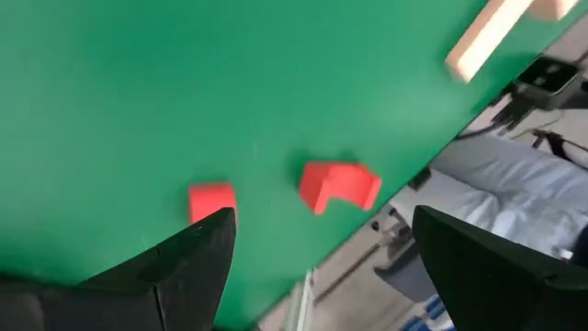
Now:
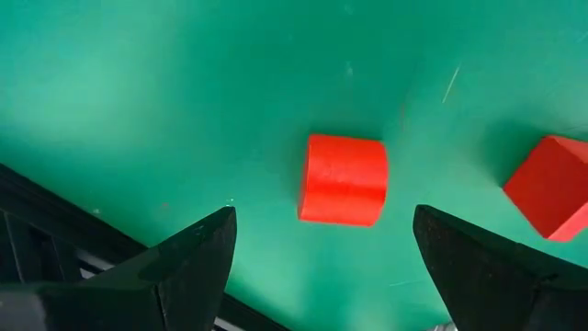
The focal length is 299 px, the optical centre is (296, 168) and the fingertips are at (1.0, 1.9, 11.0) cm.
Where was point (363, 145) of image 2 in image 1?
[219, 185]
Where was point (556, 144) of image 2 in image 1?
[311, 165]
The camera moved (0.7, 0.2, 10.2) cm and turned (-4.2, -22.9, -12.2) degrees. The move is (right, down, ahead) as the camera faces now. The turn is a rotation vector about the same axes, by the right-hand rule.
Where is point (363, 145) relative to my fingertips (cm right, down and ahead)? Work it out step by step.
Match in image 1: (219, 185)
Lens distortion: small
Corrected for the turn = (219, 185) rotated by (4.2, 22.9, 12.2) degrees = (340, 159)
Disparity in x = 340 - 363 = -23 px
Pixels from centre = 340 - 296 = 44 px
Depth = (focal length * move right - pixels from centre * move ahead) / disparity = (299 * 0.7 - 44 * 10.2) / (-23) = (209.3 - 448.8) / (-23) = -239.5 / (-23) = 10.4 cm
Right of the camera = (x - centre x) * depth / focal length = (363 - 296) * 10.4 / 299 = 2.3 cm
Down from the camera = (y - centre y) * depth / focal length = (145 - 168) * 10.4 / 299 = -0.8 cm
Offset = (right, down, depth) - fingertips = (2.3, -0.8, 10.4) - (1.0, 1.9, 11.0) = (1.3, -2.7, -0.6) cm
Between the fingers? no
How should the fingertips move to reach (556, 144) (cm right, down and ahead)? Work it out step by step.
Match in image 1: (311, 165)
Lens distortion: small
Corrected for the turn = (311, 165) rotated by (4.2, 22.9, 12.2) degrees = (443, 159)
Disparity in x = 443 - 556 = -113 px
Pixels from centre = 443 - 296 = 147 px
Depth = (focal length * move right - pixels from centre * move ahead) / disparity = (299 * 0.7 - 147 * 10.2) / (-113) = (209.3 - 1499.4) / (-113) = -1290.1 / (-113) = 11.4 cm
Right of the camera ~ 10.1 cm
Down from the camera ~ -0.9 cm
Offset = (right, down, depth) - fingertips = (10.1, -0.9, 11.4) - (1.0, 1.9, 11.0) = (9.1, -2.8, 0.4) cm
Between the fingers? no
